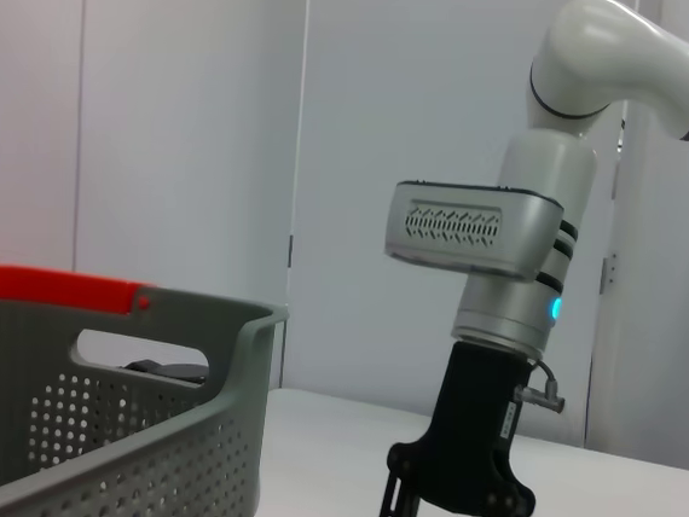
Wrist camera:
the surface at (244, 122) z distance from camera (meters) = 0.826
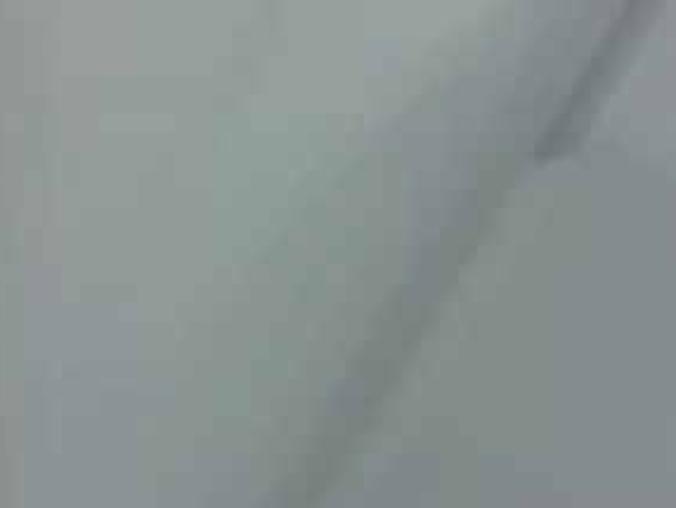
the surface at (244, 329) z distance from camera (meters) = 0.694
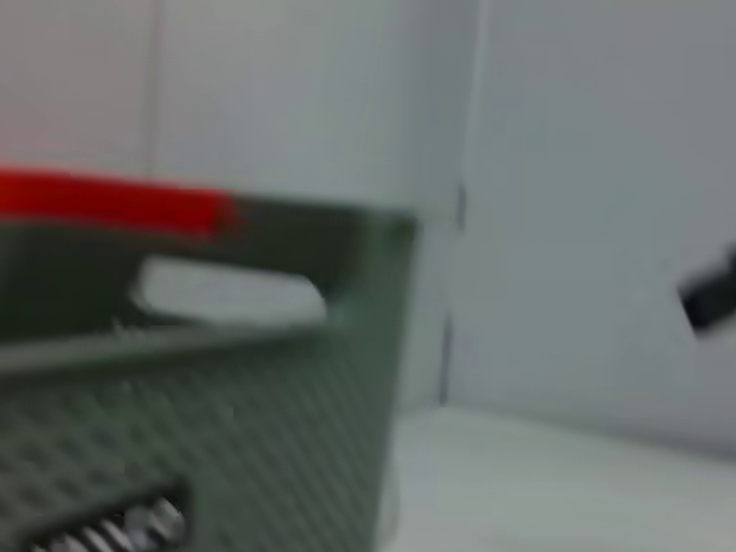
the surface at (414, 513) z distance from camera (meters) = 0.626
